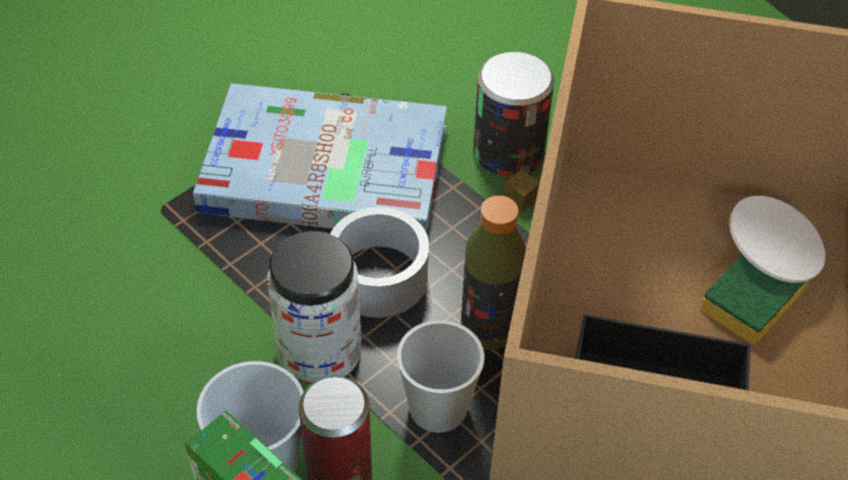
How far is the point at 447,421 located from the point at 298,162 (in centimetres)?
32.4

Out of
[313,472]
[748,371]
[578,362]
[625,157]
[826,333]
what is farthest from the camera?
[625,157]

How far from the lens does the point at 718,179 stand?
3.939 feet

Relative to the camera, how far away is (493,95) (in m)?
1.147

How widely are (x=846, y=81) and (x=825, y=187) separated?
5.43 inches

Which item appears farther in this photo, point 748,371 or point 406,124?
point 406,124

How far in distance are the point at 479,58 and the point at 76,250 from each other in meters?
0.484

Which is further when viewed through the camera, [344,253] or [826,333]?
[826,333]

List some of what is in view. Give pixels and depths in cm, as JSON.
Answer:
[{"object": "block", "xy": [522, 190], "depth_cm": 118.2}]

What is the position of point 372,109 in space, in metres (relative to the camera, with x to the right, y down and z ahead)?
(-0.053, -0.135, 1.244)

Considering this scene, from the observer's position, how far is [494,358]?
42.70 inches

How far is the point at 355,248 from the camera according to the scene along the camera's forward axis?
1.155 m

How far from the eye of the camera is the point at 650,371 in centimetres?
107.1

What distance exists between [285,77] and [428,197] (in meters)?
0.254

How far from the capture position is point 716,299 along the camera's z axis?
1.094 meters

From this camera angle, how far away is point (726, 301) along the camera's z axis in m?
1.093

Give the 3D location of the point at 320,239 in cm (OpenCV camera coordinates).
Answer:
(-8.6, 0.0, 100.0)

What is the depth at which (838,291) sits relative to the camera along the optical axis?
1135 mm
